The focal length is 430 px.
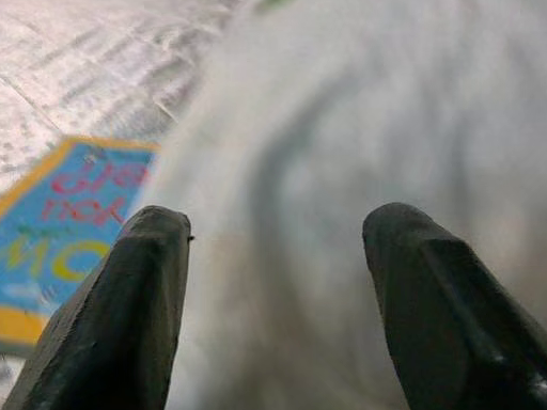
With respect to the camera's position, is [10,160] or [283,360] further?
[10,160]

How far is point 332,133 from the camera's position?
4.72 inches

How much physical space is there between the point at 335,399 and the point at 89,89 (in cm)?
41.8

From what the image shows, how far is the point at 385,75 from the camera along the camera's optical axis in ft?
0.399

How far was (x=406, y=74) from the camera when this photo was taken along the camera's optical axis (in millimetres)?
120

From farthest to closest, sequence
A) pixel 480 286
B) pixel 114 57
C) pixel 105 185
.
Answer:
1. pixel 114 57
2. pixel 105 185
3. pixel 480 286

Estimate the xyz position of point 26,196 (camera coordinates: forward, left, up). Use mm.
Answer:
(276, 162, 5)

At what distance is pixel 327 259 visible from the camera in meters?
0.114

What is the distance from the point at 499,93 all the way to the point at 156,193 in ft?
0.329

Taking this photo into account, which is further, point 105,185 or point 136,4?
point 136,4

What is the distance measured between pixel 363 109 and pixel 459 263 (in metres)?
0.059

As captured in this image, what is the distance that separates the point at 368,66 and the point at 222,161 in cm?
5.0

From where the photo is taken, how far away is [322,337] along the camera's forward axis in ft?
0.374

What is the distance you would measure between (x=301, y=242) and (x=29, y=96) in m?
0.415

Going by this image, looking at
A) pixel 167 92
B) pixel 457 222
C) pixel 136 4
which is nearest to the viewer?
pixel 457 222

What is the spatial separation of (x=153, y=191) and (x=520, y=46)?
11.1cm

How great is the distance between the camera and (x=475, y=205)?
10.8 centimetres

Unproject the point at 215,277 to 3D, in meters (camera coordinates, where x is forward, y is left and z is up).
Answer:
(0.119, 0.016, -0.020)

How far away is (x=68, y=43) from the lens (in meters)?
0.563

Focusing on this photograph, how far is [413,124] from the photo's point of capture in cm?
11.5

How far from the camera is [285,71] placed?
133 mm

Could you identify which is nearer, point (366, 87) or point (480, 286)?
point (480, 286)

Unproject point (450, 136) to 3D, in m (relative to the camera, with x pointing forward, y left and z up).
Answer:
(0.112, -0.045, 0.017)
